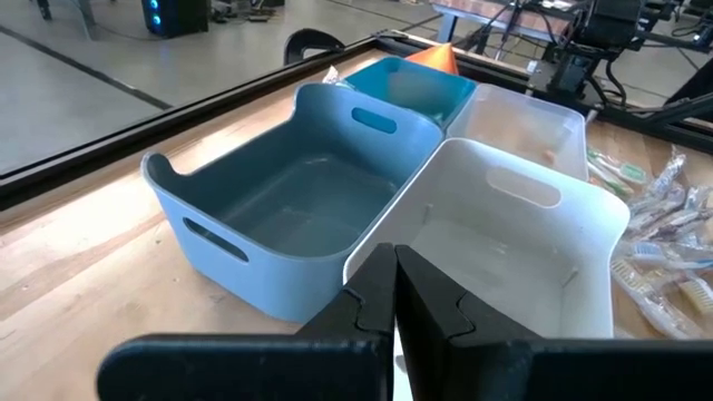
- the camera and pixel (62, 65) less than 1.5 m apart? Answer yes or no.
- no
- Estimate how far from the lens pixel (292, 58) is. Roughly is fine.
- 0.61 m
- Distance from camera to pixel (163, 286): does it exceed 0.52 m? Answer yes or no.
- no
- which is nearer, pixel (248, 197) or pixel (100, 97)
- pixel (248, 197)
